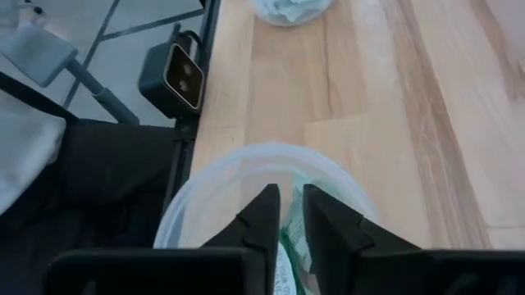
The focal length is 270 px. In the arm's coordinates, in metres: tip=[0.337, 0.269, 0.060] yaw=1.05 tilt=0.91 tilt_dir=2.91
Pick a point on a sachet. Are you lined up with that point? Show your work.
Sachet: at (292, 250)
Going straight down, the gripper lands at: (318, 228)
Gap right in the picture: about -0.013 m
Gap up in the picture: about -0.014 m
Picture right, in the arm's axes = (cos(yaw), sin(yaw)) = (cos(1.05), sin(1.05)) = (0.498, 0.867)
Picture up, in the arm's axes = (-sin(yaw), cos(yaw)) = (-0.867, 0.498)
Move = gap right * picture right + gap up * picture up = -0.013 * (0.498, 0.867) + (-0.014) * (-0.867, 0.498) = (0.006, -0.018) m
Target = tip + move = (0.337, 0.269) + (0.006, -0.018) = (0.343, 0.251) m
Length of the move = sqrt(0.006^2 + (-0.018)^2) = 0.019 m
Lined up (within 0.02 m)? 0.019 < 0.02, so yes
